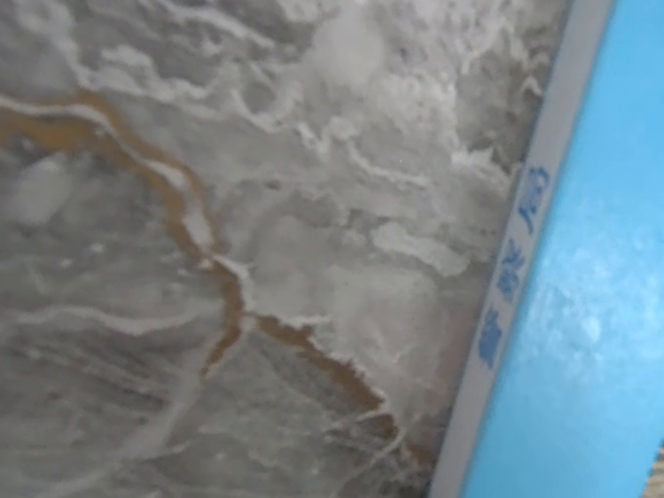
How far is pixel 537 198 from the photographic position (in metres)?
0.069

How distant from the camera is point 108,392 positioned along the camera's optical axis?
0.291 feet

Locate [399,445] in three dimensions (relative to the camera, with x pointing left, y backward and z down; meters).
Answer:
(-0.011, -0.091, 0.028)

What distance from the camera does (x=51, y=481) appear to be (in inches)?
3.65

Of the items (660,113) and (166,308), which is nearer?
(660,113)

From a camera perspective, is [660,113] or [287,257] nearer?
[660,113]

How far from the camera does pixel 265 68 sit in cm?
7.5

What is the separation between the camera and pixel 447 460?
0.281 feet

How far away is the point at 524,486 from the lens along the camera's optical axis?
0.077 metres

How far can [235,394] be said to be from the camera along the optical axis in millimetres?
89

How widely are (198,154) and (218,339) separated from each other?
0.075 feet

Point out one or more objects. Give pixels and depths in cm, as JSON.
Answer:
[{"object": "light blue leg block", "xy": [637, 234], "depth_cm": 6.5}]

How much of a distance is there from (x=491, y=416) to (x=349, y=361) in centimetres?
2.2

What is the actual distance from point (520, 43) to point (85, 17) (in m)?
0.048

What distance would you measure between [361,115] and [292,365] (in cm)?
3.3

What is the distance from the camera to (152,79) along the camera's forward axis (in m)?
0.076

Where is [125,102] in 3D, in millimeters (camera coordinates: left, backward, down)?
(21, -77, -15)
